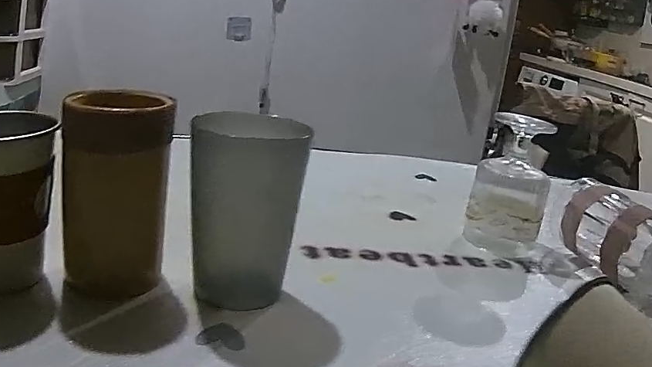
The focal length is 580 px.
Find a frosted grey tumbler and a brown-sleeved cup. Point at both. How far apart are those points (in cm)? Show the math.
Frosted grey tumbler: at (250, 159), depth ≈ 31.4 cm
Brown-sleeved cup: at (116, 135), depth ≈ 30.1 cm
Difference across the image ≈ 7.7 cm
Depth difference = 31.4 - 30.1 = 1.3 cm
Straight-line distance = √(difference across the image² + depth difference²) = √(7.7² + 1.3²) = 7.8 cm
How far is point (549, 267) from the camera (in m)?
0.506
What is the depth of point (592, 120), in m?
1.416
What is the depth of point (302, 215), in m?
0.528
